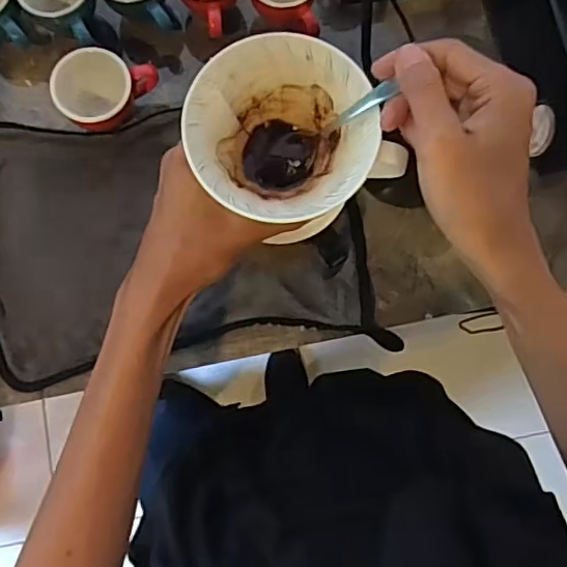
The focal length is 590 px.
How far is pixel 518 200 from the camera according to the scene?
305 millimetres

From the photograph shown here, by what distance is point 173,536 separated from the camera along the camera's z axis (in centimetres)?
45.7

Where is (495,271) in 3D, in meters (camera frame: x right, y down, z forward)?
(0.110, -0.007, 0.308)

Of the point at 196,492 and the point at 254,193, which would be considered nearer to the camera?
the point at 254,193

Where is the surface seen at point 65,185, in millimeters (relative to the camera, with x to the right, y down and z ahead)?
(-189, -86, 500)

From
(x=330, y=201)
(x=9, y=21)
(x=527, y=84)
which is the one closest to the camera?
(x=527, y=84)

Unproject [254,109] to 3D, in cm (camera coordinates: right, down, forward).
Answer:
(-1.9, -11.4, 37.5)

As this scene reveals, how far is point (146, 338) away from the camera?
13.84 inches

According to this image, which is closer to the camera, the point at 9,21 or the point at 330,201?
the point at 330,201

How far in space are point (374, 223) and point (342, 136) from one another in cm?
16.9

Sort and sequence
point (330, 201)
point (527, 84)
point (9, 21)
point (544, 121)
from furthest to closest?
point (9, 21) → point (544, 121) → point (330, 201) → point (527, 84)

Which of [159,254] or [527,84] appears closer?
[527,84]

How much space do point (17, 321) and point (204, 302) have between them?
15.8cm

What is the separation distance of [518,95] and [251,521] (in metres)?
0.32

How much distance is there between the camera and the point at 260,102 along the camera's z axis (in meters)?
0.37

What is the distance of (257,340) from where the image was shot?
50.0 cm

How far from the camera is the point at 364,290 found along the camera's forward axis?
50.4cm

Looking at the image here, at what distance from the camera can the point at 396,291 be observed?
50.9 centimetres

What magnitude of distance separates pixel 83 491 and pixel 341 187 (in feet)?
0.73

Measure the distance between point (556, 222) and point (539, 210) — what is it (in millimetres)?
17

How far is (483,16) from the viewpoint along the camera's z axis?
540 millimetres

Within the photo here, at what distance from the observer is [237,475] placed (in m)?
0.47

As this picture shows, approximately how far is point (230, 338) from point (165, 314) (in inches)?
6.03
